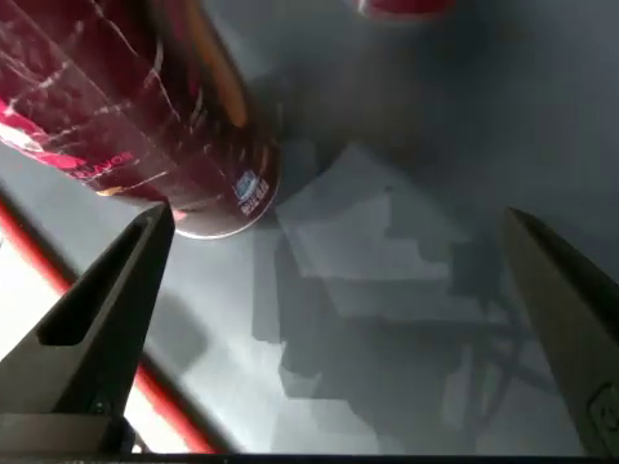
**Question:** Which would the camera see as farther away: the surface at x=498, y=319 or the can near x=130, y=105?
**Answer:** The surface at x=498, y=319

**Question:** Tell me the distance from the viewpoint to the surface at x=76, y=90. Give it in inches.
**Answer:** 3.4 in

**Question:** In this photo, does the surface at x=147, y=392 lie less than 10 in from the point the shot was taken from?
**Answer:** Yep

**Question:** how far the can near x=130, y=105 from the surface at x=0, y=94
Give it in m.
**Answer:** 0.025 m

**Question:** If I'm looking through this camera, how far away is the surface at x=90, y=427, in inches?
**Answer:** 2.4 in

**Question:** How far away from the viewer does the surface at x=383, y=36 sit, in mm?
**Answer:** 235 mm

